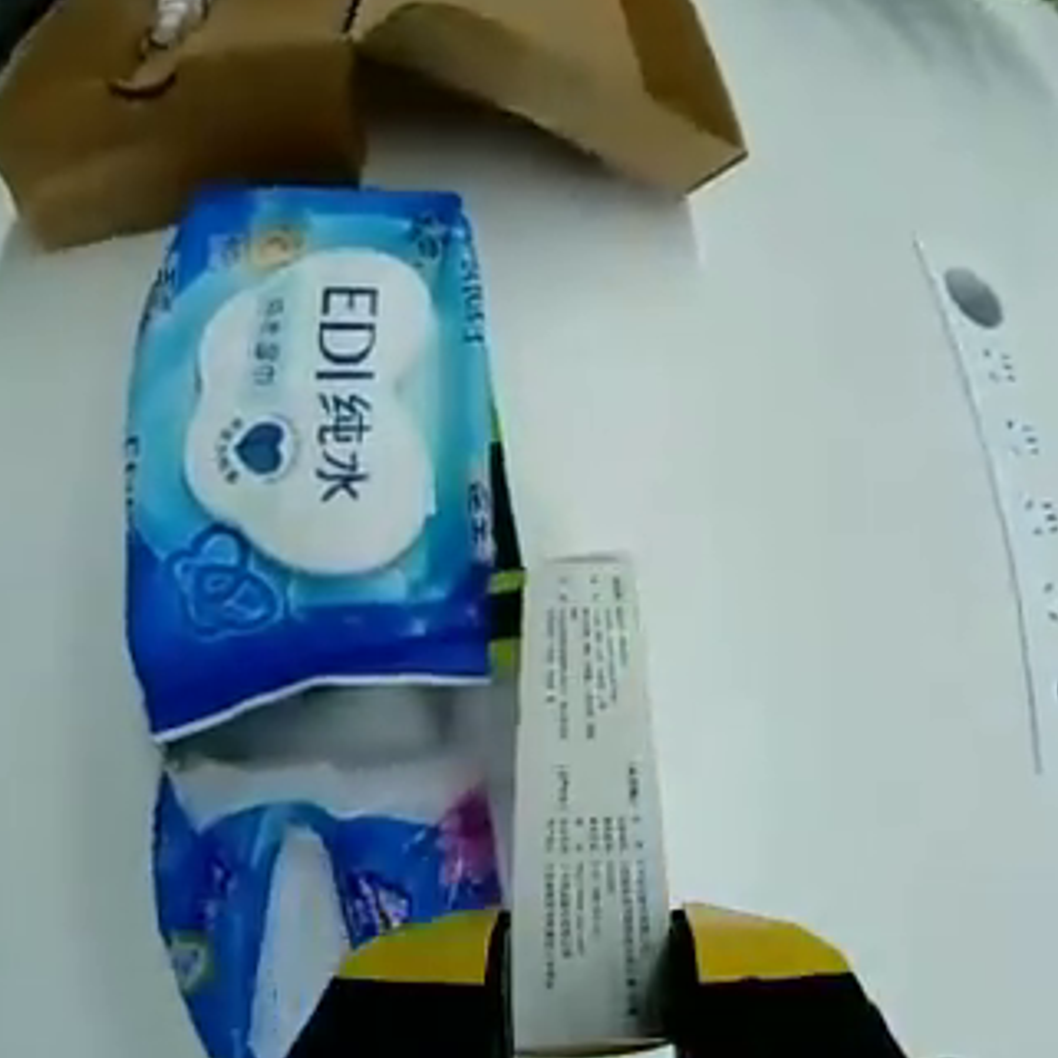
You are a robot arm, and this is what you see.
The width across the white printed strip works out to three centimetres.
Between the white printed strip and the soft blue wipes pack, the lens is nearest to the white printed strip.
The distance separating the long white socket panel located at (1023, 505) and the white printed strip located at (594, 819) is roughly twenty-eight centimetres.
The long white socket panel is at a depth of twenty-eight centimetres.
